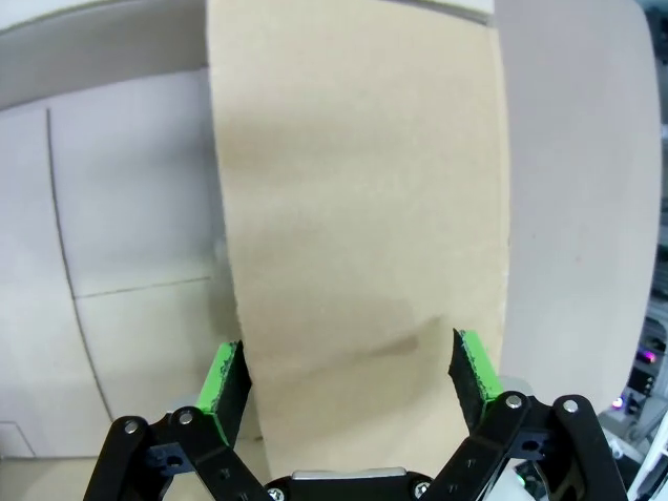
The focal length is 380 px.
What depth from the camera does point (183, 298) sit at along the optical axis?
0.218 meters

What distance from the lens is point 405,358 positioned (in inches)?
5.95

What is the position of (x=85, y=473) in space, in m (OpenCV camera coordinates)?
(-0.188, 0.166, 0.206)

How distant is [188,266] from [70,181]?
0.090 meters

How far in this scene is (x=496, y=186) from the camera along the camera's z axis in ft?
0.502

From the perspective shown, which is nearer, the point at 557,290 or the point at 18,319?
the point at 18,319

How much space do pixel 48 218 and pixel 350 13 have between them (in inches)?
7.80

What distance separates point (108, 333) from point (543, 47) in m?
0.411

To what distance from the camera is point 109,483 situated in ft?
0.220

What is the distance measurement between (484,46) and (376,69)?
0.180 feet

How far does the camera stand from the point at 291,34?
0.111 metres

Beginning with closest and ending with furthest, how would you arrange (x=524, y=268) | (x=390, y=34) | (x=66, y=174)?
1. (x=390, y=34)
2. (x=66, y=174)
3. (x=524, y=268)

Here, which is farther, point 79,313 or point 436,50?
point 79,313

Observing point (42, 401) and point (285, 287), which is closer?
point (285, 287)

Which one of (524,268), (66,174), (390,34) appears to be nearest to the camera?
(390,34)

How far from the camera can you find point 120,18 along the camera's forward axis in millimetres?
111

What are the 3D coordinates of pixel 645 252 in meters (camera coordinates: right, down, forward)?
(0.411, 0.001, 0.382)

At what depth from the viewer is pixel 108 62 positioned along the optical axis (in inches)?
5.93

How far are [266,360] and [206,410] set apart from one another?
0.036 m

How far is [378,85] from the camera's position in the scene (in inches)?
4.90

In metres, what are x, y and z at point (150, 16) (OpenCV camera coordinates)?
(-0.071, -0.091, 0.116)

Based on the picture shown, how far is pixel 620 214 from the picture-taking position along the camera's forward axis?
346 mm

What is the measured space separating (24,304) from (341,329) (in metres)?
0.205
